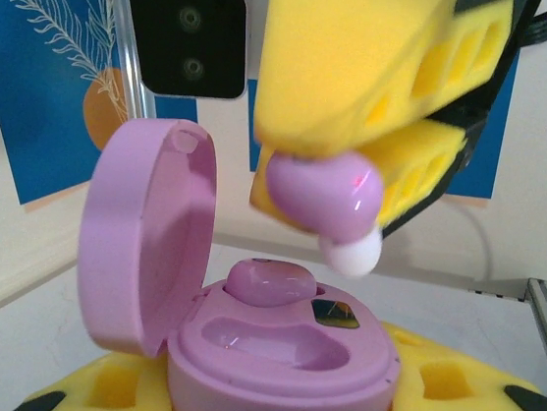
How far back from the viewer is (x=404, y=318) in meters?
0.527

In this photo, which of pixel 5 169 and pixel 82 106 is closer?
pixel 5 169

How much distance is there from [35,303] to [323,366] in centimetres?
62.8

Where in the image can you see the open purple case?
(287, 362)

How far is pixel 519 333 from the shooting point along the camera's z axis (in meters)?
0.493

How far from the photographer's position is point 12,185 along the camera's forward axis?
0.575 m

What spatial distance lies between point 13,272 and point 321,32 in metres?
0.682

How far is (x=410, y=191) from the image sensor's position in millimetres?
96

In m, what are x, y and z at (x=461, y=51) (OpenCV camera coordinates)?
(0.035, -0.029, 0.072)

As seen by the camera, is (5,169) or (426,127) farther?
(5,169)

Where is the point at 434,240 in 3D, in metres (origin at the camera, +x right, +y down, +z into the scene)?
(0.276, 0.060, 0.657)

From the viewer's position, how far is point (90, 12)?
0.663 metres

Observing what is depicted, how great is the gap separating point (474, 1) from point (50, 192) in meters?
0.700

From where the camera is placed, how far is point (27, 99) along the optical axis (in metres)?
0.580

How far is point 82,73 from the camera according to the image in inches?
26.14

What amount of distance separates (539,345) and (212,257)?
499 millimetres

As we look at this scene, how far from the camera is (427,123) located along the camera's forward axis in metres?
0.105

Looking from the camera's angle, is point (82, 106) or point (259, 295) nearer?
point (259, 295)
